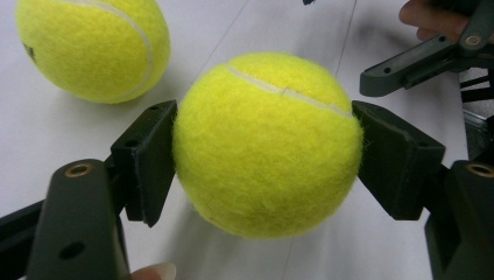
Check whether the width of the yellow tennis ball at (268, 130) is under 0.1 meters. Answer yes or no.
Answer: yes
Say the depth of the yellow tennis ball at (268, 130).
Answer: around 74 millimeters
